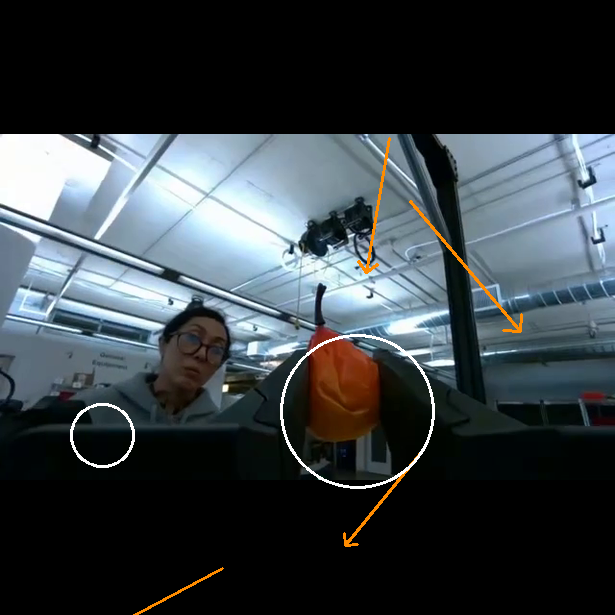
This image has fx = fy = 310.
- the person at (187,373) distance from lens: 0.6m
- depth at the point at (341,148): 1.9m
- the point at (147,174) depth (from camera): 1.9m
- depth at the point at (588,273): 2.7m
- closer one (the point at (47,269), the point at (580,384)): the point at (47,269)
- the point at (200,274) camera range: 3.2m
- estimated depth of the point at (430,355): 4.3m
